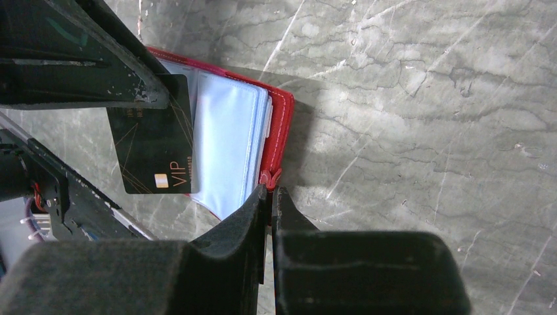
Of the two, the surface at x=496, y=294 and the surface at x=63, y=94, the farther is the surface at x=63, y=94.
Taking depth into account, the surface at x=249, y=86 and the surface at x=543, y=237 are 15 cm apart.
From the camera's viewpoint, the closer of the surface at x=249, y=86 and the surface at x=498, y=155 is the surface at x=498, y=155.
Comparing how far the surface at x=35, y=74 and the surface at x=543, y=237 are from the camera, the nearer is the surface at x=543, y=237.
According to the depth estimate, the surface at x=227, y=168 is 18 cm from the camera.
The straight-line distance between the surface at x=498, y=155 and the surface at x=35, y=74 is 22 cm.
